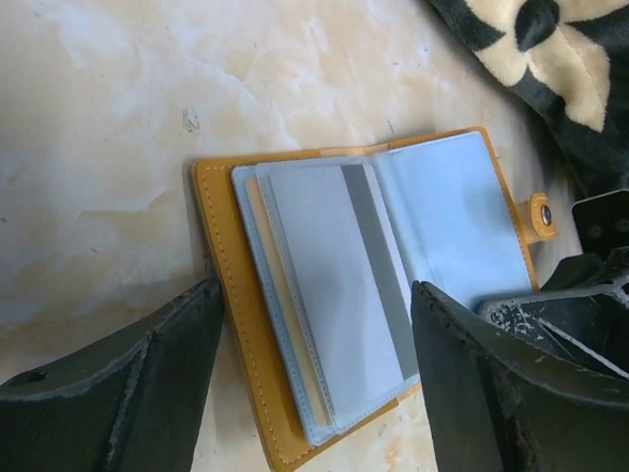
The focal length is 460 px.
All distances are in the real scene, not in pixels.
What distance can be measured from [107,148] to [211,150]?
32 mm

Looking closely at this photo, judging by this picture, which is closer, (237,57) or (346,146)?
(237,57)

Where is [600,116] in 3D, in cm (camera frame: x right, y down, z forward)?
(17.2, -7.2, 27.7)

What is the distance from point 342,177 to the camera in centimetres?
17.4

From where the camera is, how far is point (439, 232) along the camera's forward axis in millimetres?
198

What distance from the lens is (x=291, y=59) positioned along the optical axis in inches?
6.63

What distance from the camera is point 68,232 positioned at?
0.389 feet

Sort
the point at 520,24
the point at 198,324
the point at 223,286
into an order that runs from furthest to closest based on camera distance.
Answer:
1. the point at 520,24
2. the point at 223,286
3. the point at 198,324

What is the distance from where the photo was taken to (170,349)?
10.2 cm

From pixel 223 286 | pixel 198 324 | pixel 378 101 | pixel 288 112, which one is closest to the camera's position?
pixel 198 324

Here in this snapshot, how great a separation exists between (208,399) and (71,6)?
0.388 ft

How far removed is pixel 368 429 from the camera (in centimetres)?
19.5

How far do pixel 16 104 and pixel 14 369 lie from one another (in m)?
0.064

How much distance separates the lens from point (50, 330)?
116 mm

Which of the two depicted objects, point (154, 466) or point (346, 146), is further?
point (346, 146)

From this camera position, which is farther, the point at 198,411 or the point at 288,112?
the point at 288,112

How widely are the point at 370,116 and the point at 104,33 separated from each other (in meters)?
0.108

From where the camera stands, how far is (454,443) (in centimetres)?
10.2

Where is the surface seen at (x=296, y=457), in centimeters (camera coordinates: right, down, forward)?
(-0.6, 7.4, 15.4)

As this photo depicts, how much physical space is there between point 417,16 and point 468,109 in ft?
0.193

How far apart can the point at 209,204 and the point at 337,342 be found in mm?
66

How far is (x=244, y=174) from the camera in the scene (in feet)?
0.492

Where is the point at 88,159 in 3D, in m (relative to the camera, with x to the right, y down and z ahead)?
(-0.060, -0.020, 0.122)
